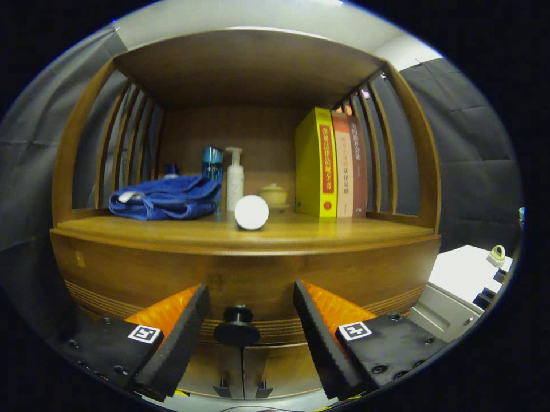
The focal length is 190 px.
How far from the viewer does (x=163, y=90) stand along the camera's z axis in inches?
13.21

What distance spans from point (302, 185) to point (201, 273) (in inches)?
14.23

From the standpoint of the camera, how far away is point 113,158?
0.856ft

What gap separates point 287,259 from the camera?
6.17 inches

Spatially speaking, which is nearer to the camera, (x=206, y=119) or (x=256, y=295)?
(x=256, y=295)

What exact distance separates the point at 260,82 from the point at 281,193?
33.5 cm

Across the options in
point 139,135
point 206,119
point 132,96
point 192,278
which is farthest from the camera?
point 206,119

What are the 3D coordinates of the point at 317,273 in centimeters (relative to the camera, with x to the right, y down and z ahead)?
(4.2, 7.1, 16.3)

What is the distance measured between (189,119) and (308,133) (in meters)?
0.34

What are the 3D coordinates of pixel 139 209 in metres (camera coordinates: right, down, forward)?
(-0.198, 0.003, 0.224)

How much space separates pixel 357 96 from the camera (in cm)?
40.4

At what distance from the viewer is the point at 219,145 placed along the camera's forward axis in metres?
0.47

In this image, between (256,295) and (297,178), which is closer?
(256,295)

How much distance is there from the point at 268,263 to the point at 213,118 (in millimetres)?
501

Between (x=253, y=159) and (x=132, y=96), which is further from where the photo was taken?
(x=253, y=159)

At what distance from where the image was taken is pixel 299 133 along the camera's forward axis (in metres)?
0.47

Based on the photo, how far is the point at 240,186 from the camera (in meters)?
0.45

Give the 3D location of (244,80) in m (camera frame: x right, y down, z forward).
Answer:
(-0.062, -0.358, 0.358)

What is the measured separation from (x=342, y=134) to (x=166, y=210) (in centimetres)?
38.9

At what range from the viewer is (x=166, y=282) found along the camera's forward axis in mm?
139

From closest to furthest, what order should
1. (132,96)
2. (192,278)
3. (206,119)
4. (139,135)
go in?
(192,278)
(132,96)
(139,135)
(206,119)

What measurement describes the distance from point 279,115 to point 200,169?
0.29m

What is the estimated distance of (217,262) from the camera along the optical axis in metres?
0.15
